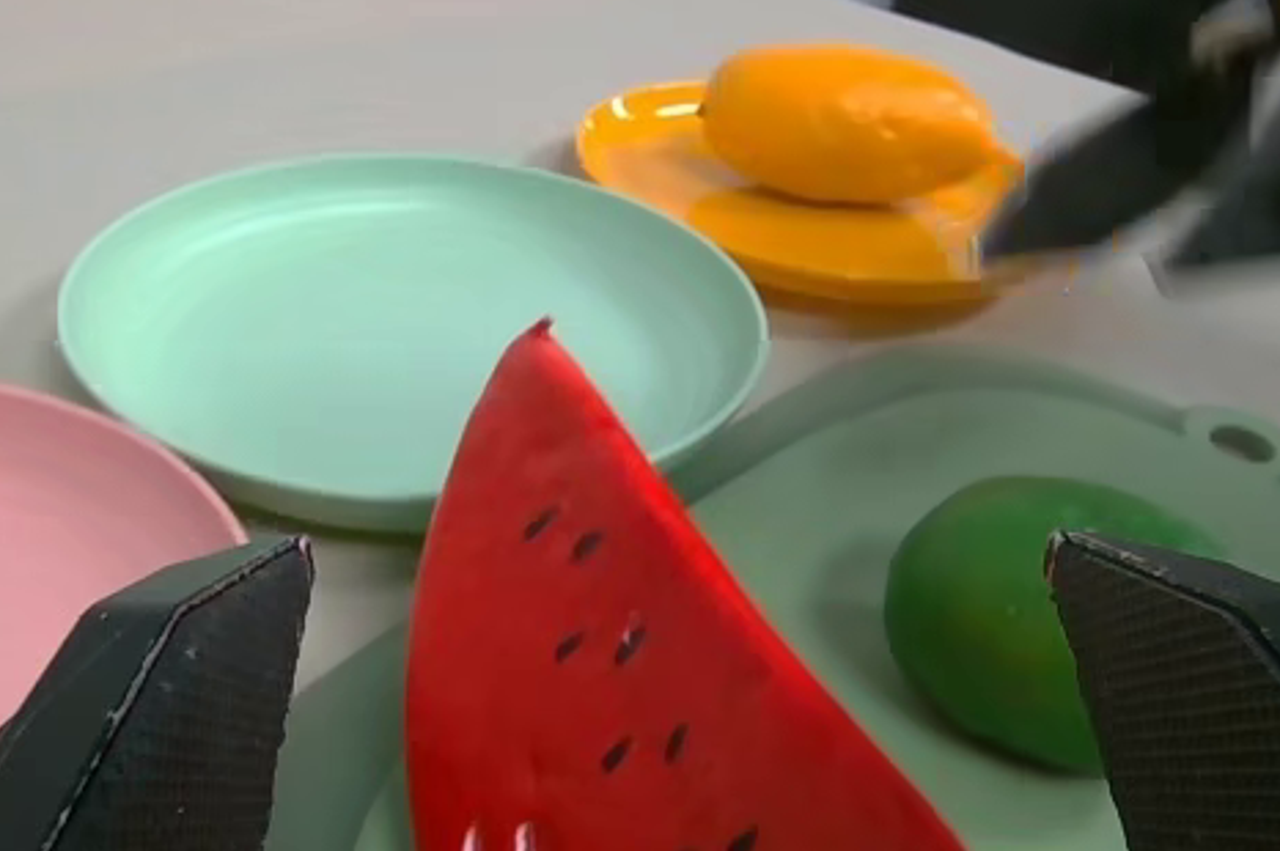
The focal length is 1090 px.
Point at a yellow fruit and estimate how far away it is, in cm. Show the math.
Position in the image: (847, 119)
Edge pixels: (701, 124), (990, 124)
Apparent size = 990 − 701 = 289 px
True size ≈ 11.1 cm
Distance = focal length × true size / apparent size = 1090 × 11.1 / 289 = 41.9 cm
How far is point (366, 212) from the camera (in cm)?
38.9
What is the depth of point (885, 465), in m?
0.291
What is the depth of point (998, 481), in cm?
22.2
